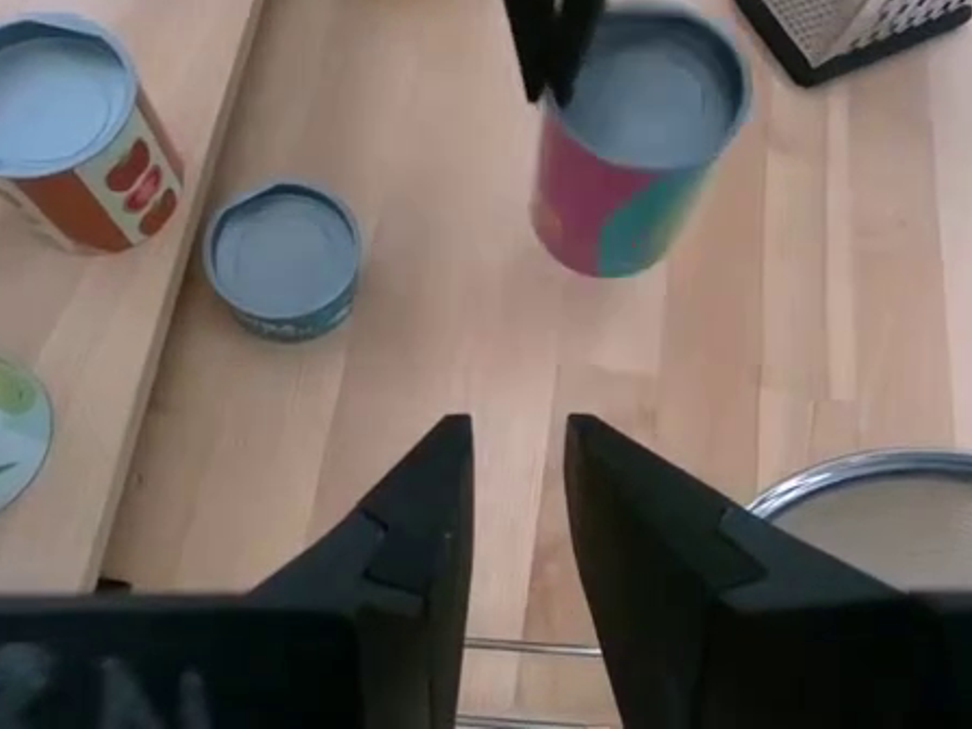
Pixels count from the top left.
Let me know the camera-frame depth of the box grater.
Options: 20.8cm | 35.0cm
35.0cm
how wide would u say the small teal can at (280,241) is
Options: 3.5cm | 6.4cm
6.4cm
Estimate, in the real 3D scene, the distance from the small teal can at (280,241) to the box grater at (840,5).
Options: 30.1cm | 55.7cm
30.1cm
